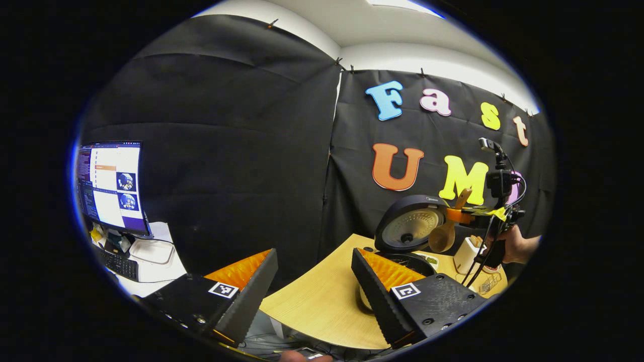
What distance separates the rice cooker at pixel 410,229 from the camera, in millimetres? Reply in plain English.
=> I'd say 413 mm.
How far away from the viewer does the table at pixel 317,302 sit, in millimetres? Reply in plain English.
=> Approximately 342 mm.
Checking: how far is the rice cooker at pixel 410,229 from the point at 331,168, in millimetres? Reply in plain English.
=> My estimate is 737 mm.
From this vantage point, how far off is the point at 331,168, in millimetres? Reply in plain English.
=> 1071 mm.
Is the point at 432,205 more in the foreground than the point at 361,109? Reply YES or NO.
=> YES
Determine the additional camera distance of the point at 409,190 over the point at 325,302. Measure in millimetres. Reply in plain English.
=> It's 519 mm farther away.
